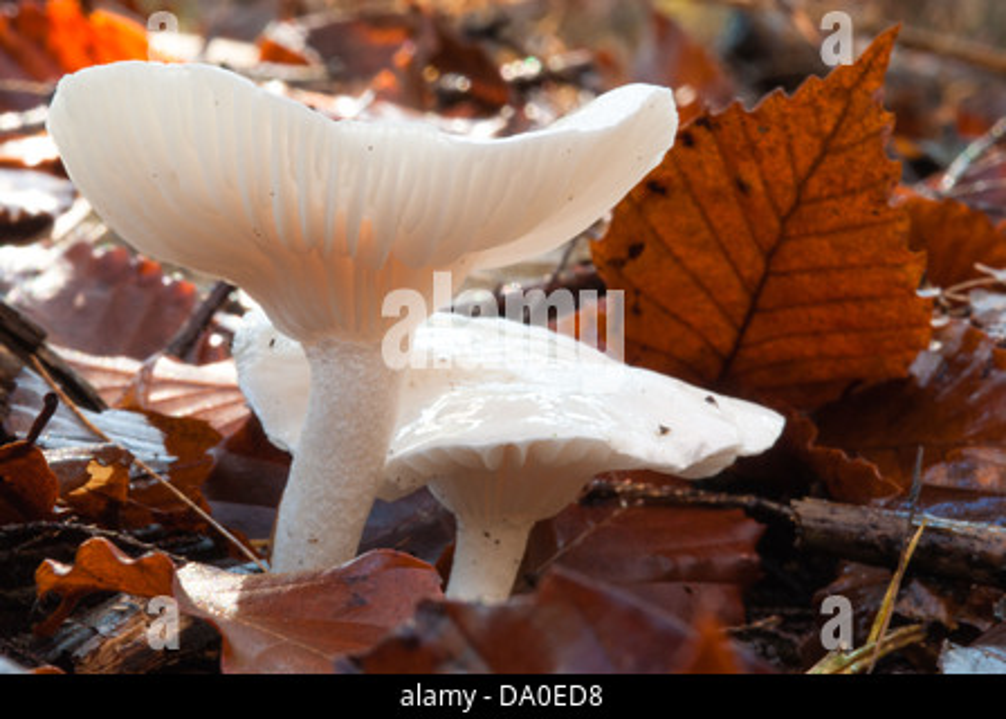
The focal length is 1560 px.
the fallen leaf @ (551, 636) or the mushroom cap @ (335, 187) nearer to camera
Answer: the fallen leaf
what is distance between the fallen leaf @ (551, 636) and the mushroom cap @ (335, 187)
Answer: 56 mm
